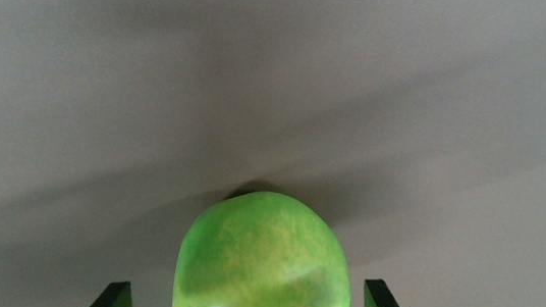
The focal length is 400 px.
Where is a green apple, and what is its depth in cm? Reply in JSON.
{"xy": [262, 293], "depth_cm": 15.9}
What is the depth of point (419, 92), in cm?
18.4
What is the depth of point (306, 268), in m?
0.17
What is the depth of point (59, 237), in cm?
21.4
